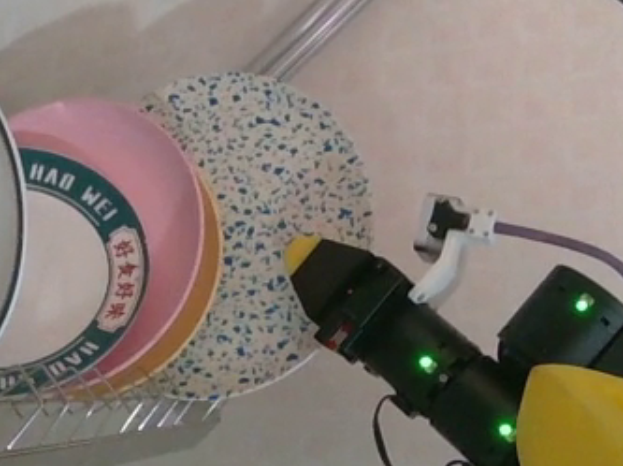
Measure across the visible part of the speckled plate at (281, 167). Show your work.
Physical size: about 23.5 cm
Edges: (250, 75), (275, 379)
Apparent size = sqrt((275 - 250)^2 + (379 - 75)^2) = 305 px
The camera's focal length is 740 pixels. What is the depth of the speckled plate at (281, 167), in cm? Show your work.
Distance = focal length * physical size / apparent size = 740 * 23.5 / 305 = 57.0 cm
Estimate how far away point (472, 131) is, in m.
0.79
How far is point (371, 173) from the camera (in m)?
0.81
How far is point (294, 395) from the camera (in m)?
0.77
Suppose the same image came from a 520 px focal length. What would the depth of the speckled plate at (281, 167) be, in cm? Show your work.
Distance = focal length * physical size / apparent size = 520 * 23.5 / 305 = 40.1 cm
